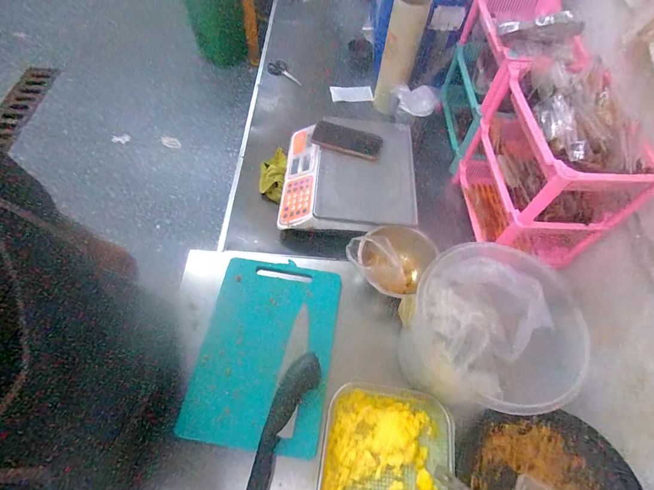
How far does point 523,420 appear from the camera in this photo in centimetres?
62.4

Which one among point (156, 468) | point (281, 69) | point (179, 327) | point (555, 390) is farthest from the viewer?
point (281, 69)

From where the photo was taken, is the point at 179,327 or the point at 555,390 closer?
the point at 555,390

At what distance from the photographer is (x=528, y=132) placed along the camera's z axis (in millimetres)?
637

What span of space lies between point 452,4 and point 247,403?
112.9 cm

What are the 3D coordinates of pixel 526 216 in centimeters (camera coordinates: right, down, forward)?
(37.7, -5.4, 66.4)

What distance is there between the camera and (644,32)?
64.5cm

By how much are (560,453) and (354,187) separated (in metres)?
0.67

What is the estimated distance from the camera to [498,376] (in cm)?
57.6

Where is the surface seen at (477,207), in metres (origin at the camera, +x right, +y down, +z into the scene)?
(0.402, -0.101, 0.935)

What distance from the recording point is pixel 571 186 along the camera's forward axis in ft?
1.93

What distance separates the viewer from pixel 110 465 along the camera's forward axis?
565 mm

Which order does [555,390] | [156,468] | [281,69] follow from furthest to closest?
[281,69], [156,468], [555,390]

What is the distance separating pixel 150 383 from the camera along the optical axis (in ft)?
2.10

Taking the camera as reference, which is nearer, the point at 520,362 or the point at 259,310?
the point at 520,362

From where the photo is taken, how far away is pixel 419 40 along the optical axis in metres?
1.02

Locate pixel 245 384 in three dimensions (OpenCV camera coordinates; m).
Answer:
(-0.157, 0.270, 0.679)

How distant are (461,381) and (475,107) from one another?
26.08 inches

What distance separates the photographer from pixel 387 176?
2.859 ft

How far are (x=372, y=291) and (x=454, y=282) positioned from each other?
9.43 inches

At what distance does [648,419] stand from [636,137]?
529 mm

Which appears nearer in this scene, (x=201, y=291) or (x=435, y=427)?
(x=435, y=427)

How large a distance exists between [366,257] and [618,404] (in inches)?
22.70
